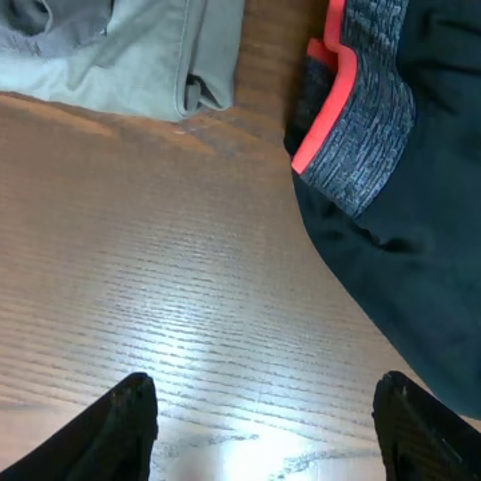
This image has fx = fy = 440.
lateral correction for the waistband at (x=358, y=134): Right
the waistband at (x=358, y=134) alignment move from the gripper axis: Right by 4.9 centimeters and up by 2.1 centimeters
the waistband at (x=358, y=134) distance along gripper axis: 16.3 centimeters
